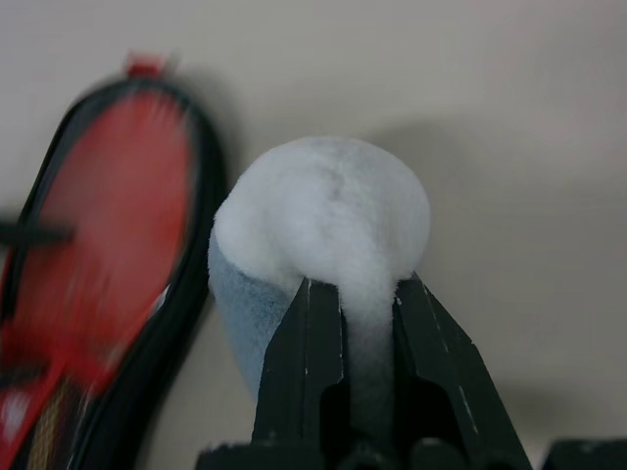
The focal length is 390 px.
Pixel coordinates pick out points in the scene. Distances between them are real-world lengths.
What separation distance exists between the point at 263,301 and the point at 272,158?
0.119 ft

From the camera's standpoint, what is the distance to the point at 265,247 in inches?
3.62

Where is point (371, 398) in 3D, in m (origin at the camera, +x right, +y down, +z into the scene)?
(0.011, 0.029, 0.069)

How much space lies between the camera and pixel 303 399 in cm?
5.8

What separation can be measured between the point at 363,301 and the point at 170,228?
11.8 cm

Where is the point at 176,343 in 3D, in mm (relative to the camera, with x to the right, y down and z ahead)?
(-54, 45, 159)

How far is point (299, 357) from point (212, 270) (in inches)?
2.42

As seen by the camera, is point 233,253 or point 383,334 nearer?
point 383,334

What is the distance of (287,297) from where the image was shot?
89mm

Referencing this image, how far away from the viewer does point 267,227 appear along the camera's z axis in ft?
0.294

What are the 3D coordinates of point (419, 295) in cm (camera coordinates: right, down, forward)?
(2.1, 1.1, 7.2)

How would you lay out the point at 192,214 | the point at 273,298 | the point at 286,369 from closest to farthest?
the point at 286,369 < the point at 273,298 < the point at 192,214

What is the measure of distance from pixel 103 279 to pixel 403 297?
15.9 cm

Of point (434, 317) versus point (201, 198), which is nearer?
point (434, 317)

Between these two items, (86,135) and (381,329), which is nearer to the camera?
(381,329)

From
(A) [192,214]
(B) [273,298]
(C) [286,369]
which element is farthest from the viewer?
(A) [192,214]

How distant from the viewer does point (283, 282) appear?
0.089 meters

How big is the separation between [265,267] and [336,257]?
0.088 feet

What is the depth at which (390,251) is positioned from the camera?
0.243 feet

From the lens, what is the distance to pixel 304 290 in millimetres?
73

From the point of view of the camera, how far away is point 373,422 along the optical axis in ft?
0.225

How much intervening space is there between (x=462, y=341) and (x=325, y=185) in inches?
1.51

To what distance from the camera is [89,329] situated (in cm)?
17.6
